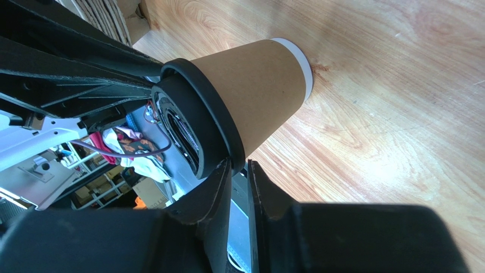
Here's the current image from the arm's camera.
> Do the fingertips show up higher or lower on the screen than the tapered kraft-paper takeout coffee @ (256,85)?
lower
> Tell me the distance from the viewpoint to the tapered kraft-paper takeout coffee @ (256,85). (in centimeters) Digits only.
16.4
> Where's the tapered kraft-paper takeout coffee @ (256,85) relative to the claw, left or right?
right
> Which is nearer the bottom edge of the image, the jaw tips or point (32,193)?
point (32,193)
